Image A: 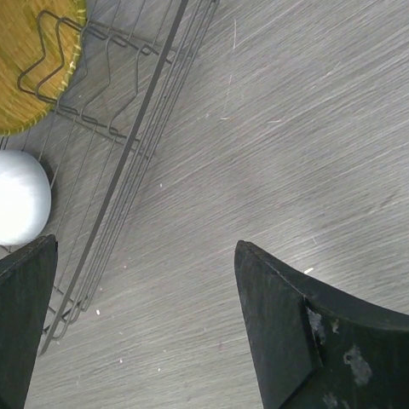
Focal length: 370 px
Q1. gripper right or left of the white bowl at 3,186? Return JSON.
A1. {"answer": "right"}

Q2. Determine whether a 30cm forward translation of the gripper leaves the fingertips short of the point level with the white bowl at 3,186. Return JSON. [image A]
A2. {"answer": false}

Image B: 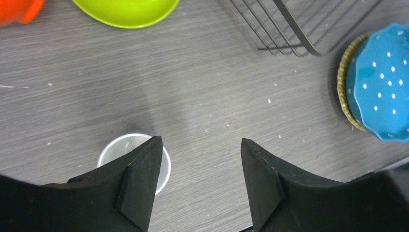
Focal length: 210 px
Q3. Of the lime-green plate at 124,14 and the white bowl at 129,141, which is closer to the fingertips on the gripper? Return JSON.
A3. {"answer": "white bowl"}

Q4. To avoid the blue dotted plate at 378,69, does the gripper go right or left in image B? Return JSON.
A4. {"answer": "left"}

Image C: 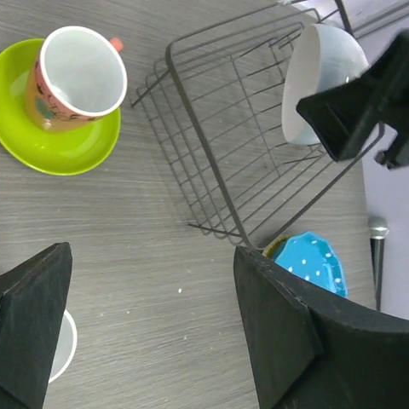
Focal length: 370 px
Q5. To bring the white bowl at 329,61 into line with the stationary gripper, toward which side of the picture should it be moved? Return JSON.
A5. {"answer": "left"}

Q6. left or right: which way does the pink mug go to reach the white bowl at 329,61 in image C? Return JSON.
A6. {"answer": "right"}

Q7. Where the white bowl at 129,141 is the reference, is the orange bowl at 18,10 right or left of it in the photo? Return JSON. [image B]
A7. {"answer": "left"}

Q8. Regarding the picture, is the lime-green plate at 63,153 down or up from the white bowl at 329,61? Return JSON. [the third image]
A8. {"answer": "down"}

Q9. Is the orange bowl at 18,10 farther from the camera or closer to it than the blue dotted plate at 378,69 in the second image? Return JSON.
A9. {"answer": "closer"}

